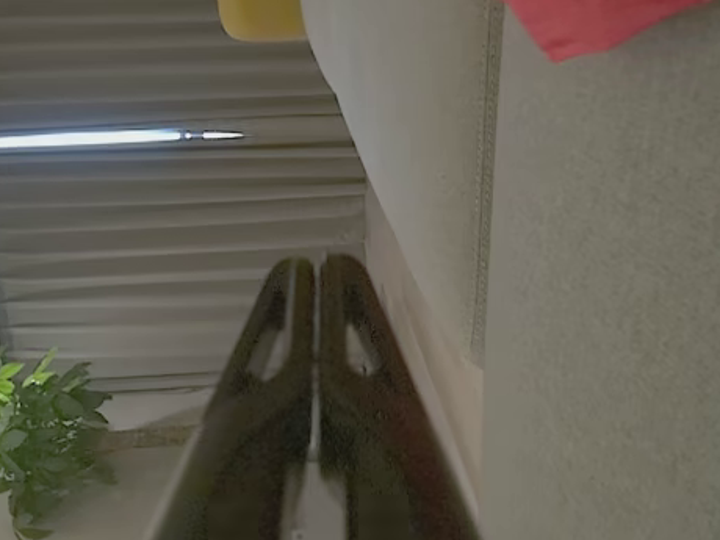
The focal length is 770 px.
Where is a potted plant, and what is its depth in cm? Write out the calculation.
Location: (33, 424)
Edges: (29, 372), (42, 537)
Size in pixels = √((42 − 29)² + (537 − 372)²) = 166 px
Physical size ≈ 72.5 cm
Depth = focal length × physical size / size in pixels = 770 × 72.5 / 166 = 336.3 cm
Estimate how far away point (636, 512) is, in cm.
23.2
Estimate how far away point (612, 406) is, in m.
0.247
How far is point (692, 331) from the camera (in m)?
0.200
